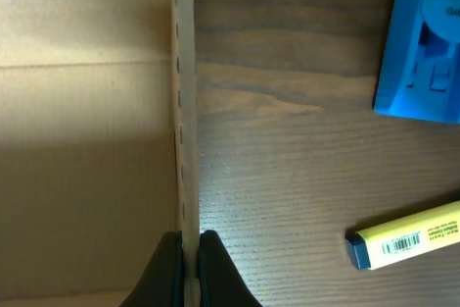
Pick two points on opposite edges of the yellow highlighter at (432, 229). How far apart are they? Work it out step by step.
Real size ≈ 2.5 cm
Endpoints: (426, 210), (438, 247)
Size in pixels = sqrt((438 - 426)^2 + (247 - 210)^2) = 39 px
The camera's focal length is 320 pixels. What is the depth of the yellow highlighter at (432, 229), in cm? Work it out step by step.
Distance = focal length * real size / size in pixels = 320 * 2.5 / 39 = 20.5 cm
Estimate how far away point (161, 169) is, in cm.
18.6
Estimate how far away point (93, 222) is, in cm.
18.4
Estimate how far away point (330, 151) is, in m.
0.208
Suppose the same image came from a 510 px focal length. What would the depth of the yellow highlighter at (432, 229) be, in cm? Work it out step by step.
Distance = focal length * real size / size in pixels = 510 * 2.5 / 39 = 32.7 cm
